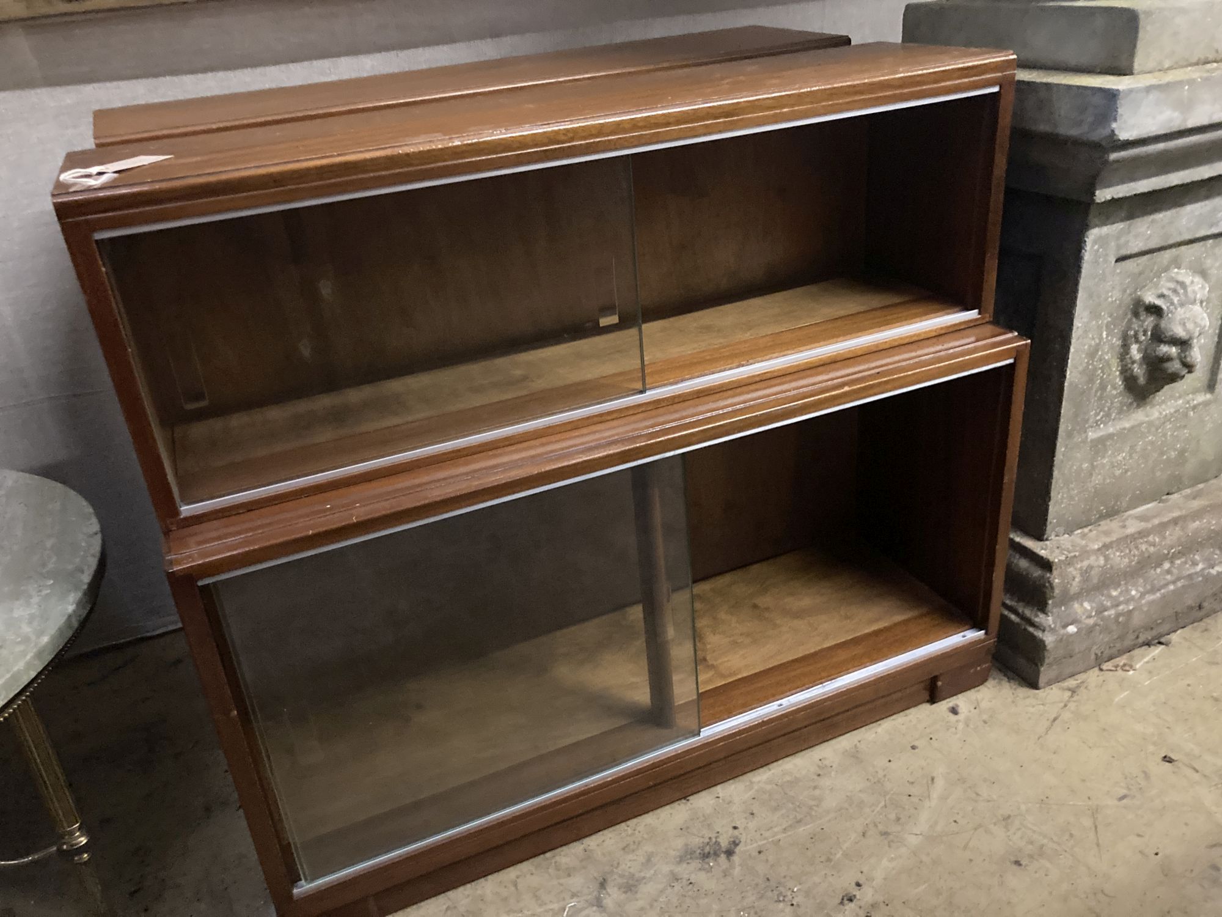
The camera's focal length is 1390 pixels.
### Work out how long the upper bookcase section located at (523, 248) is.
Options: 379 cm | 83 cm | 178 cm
83 cm

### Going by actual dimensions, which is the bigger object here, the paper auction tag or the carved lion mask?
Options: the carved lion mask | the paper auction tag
the carved lion mask

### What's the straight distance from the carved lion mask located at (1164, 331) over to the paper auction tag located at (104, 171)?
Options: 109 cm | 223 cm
109 cm

